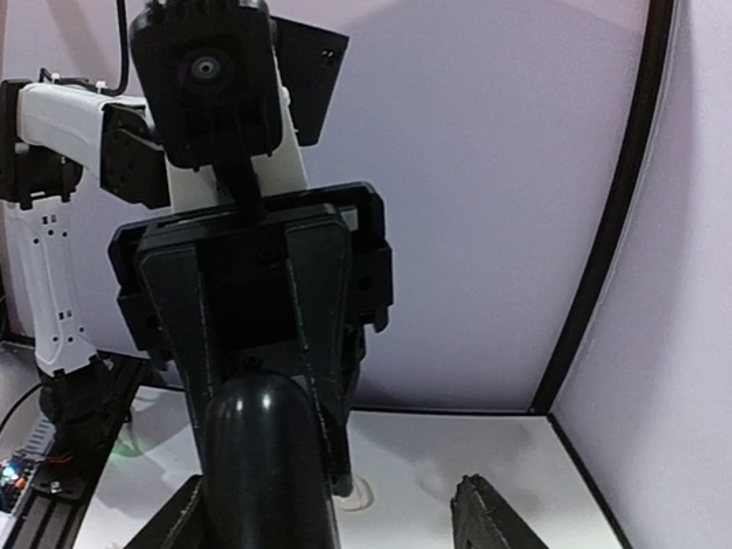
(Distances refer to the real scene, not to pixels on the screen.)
| the spot at pixel (215, 526) distance from the spot at pixel (7, 107) | 446 millimetres |
| nearer the camera, the spot at pixel (7, 107) or the spot at pixel (617, 86) | the spot at pixel (7, 107) |
| the spot at pixel (391, 366) distance to camera | 769 millimetres |
| the spot at pixel (158, 181) range from camera | 242 millimetres |
| camera range to the spot at pixel (6, 493) | 409 millimetres |
| the spot at pixel (78, 241) vs the spot at pixel (215, 526) nearer camera | the spot at pixel (215, 526) |
| direct distance the spot at pixel (78, 241)–the spot at pixel (391, 366) | 545 millimetres |
